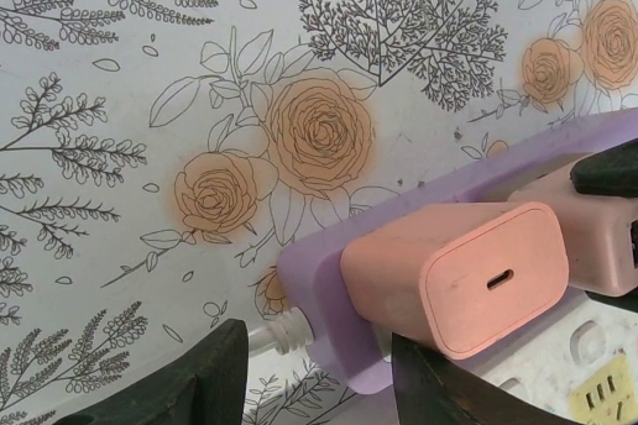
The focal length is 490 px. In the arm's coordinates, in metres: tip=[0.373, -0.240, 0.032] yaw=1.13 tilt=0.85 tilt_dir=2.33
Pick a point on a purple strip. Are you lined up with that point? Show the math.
Purple strip: at (315, 298)
Spot straight below the gripper: (317, 332)
Offset right in the image ≈ -0.003 m
Offset up in the image ≈ 0.012 m
Image right, in the arm's axes = (cos(yaw), sin(yaw)) = (cos(1.13), sin(1.13)) = (0.427, 0.904)
Image up, in the arm's axes = (-sin(yaw), cos(yaw)) = (-0.904, 0.427)
Move = offset right × image right + offset up × image up = -0.003 × (0.427, 0.904) + 0.012 × (-0.904, 0.427) = (-0.012, 0.002) m
Goal = tip + move = (0.373, -0.240) + (-0.012, 0.002) = (0.361, -0.238) m
Distance to move = √((-0.012)² + 0.002²) = 0.012 m
Lined up (within 0.02 m)? 0.012 < 0.02, so yes
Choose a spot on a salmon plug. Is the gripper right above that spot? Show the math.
Salmon plug: at (466, 283)
Spot straight below the gripper: (317, 332)
Offset right in the image ≈ 0.017 m
Offset up in the image ≈ 0.020 m
Image right, in the arm's axes = (cos(yaw), sin(yaw)) = (cos(1.13), sin(1.13)) = (0.427, 0.904)
Image up, in the arm's axes = (-sin(yaw), cos(yaw)) = (-0.904, 0.427)
Move = offset right × image right + offset up × image up = 0.017 × (0.427, 0.904) + 0.020 × (-0.904, 0.427) = (-0.011, 0.024) m
Goal = tip + move = (0.373, -0.240) + (-0.011, 0.024) = (0.362, -0.216) m
Distance to move = √((-0.011)² + 0.024²) = 0.026 m
Lined up (within 0.02 m)? 0.026 ≥ 0.02, so no
